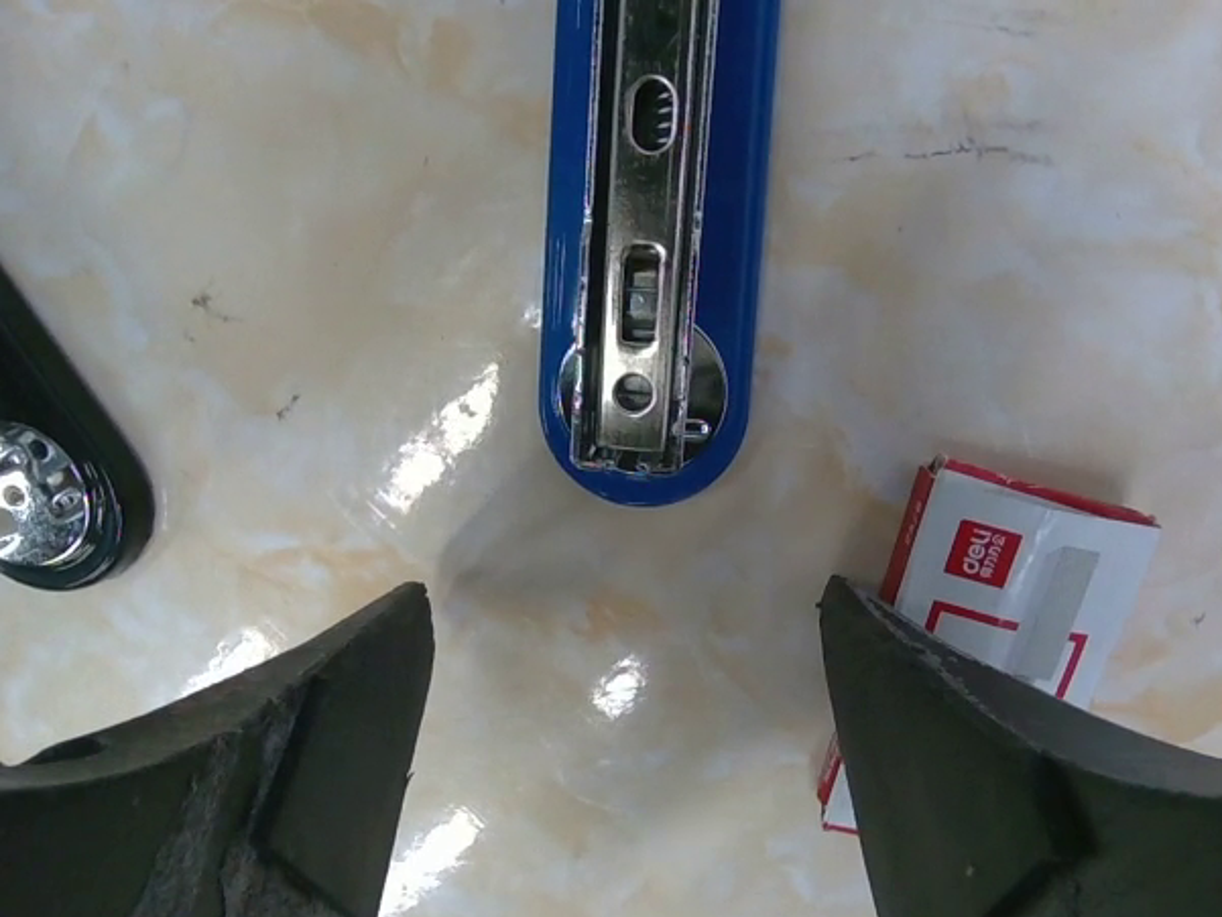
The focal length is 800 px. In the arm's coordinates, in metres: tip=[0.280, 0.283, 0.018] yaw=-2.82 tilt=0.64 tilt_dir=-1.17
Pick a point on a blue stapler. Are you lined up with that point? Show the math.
Blue stapler: pixel (661, 110)
Where the gripper would land, going straight down: (632, 593)
Error right in the image ≈ 0.005 m
Error up in the image ≈ 0.079 m
Image right, in the arm's axes = (cos(yaw), sin(yaw)) = (cos(-2.82), sin(-2.82)) = (-0.949, -0.316)
Image up, in the arm's axes = (-sin(yaw), cos(yaw)) = (0.316, -0.949)
Move = error right × image right + error up × image up = 0.005 × (-0.949, -0.316) + 0.079 × (0.316, -0.949) = (0.020, -0.077) m
Target = tip + move = (0.280, 0.283) + (0.020, -0.077) = (0.300, 0.206) m
Distance to move = √(0.020² + (-0.077)²) = 0.080 m
Lined up (within 0.02 m)? 0.080 ≥ 0.02, so no
